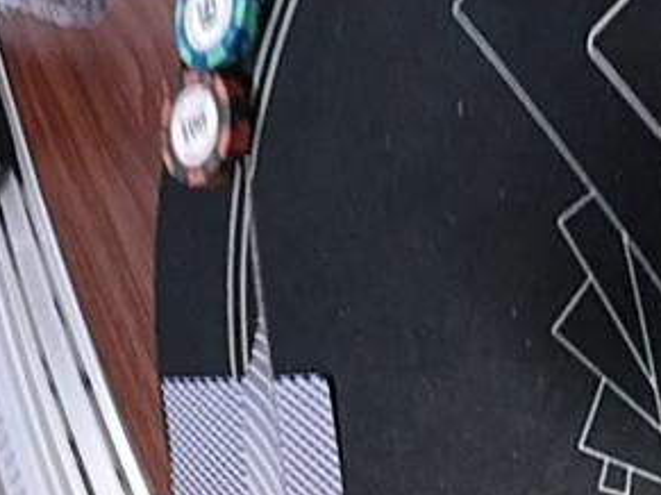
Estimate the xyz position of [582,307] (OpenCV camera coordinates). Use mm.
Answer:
(59, 15, 174)

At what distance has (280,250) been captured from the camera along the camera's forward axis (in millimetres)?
244

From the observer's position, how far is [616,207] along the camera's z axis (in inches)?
6.66

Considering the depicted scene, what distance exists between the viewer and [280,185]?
24.5cm

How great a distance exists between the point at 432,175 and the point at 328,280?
47 mm

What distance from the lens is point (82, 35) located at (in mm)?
348

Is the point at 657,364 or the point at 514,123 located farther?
the point at 514,123

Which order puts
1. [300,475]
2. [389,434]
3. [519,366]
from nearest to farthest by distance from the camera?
[519,366], [389,434], [300,475]

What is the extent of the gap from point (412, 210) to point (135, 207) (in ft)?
0.467

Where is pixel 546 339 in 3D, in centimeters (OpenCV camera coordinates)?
(5.2, 2.3, 18.1)

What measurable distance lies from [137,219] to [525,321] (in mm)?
177

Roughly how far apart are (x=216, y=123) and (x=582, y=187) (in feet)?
0.419

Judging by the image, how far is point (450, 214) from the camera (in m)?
0.201

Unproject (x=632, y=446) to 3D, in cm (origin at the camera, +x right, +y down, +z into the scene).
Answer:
(6.9, 4.7, 16.4)

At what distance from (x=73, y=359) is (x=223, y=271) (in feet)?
0.392

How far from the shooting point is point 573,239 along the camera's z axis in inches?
6.95

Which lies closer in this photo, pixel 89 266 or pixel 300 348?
pixel 300 348

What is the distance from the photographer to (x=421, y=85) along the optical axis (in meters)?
0.208

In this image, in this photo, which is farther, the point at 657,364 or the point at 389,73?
the point at 389,73

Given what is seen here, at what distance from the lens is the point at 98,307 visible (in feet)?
1.068

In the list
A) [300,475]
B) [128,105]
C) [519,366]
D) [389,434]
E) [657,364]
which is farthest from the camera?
[128,105]

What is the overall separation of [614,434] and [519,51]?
9.7 centimetres

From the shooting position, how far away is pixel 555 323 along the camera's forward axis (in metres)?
0.179
